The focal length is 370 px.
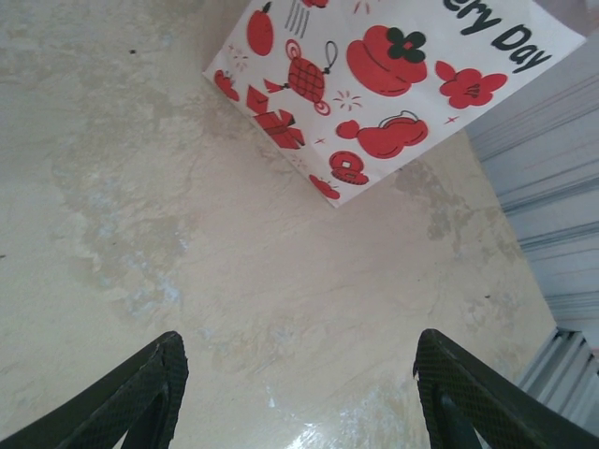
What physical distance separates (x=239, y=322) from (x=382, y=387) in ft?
0.588

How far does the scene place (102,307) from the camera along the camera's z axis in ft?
0.907

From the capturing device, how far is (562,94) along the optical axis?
575 millimetres

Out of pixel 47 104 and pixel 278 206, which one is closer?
pixel 47 104

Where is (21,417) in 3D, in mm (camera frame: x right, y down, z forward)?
(-178, 127, 235)

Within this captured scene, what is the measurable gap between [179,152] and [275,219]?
116 millimetres

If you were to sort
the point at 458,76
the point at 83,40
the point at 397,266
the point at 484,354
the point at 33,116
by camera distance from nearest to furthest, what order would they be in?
the point at 458,76, the point at 33,116, the point at 83,40, the point at 397,266, the point at 484,354

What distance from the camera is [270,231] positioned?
0.374 m

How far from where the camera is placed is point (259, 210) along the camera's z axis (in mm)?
375

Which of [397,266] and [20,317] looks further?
[397,266]

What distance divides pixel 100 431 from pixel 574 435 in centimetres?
7.4

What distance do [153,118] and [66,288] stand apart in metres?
0.169

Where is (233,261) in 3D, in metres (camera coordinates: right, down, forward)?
(-0.058, 0.037, 0.344)

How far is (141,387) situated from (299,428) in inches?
11.80

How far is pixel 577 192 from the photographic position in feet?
1.959

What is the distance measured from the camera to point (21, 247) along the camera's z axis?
0.261 metres

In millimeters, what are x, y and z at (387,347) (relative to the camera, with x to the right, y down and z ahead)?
(104, 141, 410)

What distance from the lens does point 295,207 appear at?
15.72 inches

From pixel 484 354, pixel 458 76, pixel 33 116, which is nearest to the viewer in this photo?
pixel 458 76

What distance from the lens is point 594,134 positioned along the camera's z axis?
0.560 meters

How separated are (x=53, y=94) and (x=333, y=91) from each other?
9.18 inches

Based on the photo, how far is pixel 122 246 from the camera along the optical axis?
296 millimetres

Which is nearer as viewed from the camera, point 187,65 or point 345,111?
point 345,111
